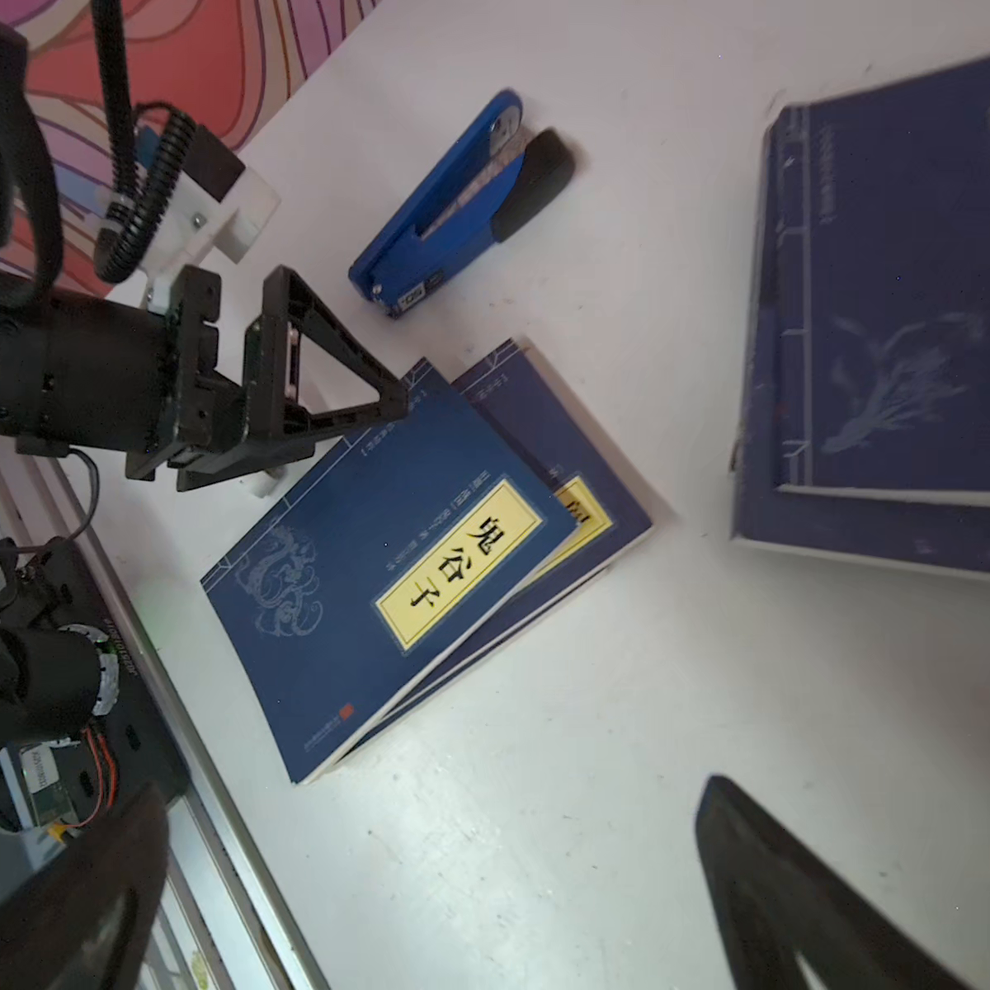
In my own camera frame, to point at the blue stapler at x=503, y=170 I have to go up.
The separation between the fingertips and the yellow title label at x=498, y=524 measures 201 mm.
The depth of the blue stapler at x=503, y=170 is 349 mm.
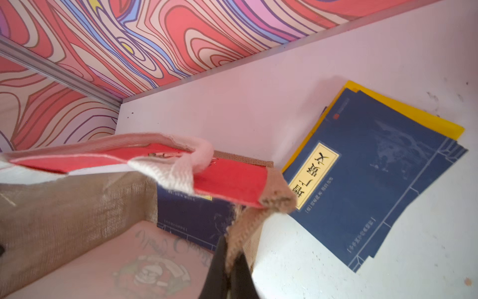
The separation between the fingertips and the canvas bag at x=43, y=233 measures 284 mm.
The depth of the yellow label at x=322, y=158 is 247 mm.
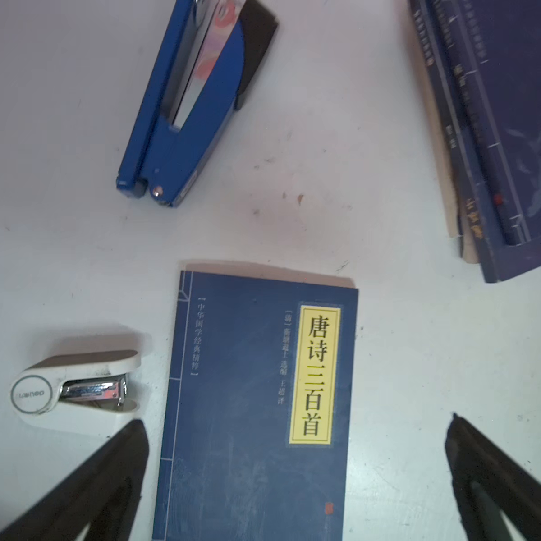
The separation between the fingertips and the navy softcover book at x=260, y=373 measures 124 mm.
